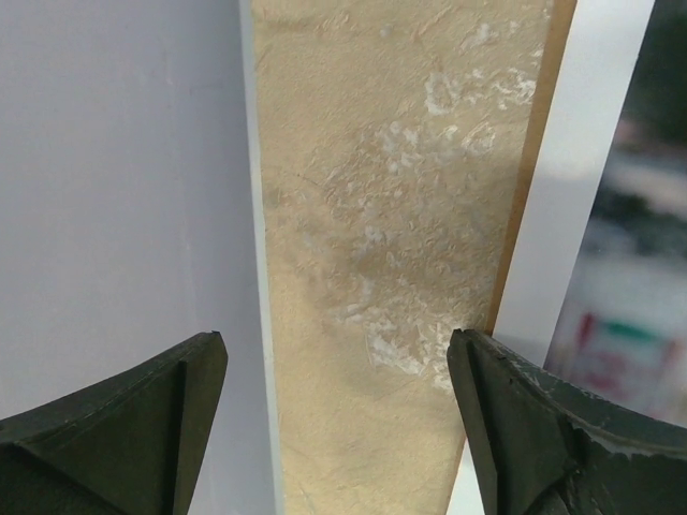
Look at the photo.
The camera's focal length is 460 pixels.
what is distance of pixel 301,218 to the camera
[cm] 18.0
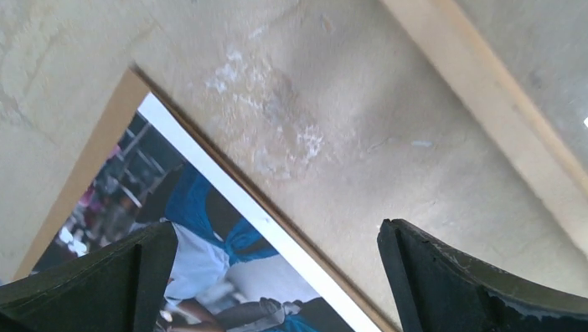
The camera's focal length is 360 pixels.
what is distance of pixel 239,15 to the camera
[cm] 18.2
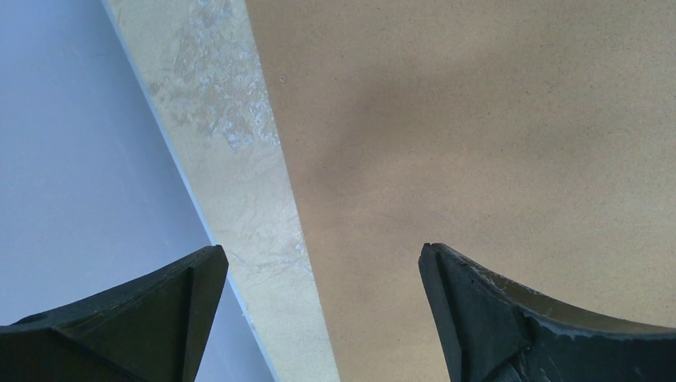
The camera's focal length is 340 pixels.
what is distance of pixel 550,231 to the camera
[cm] 19.9
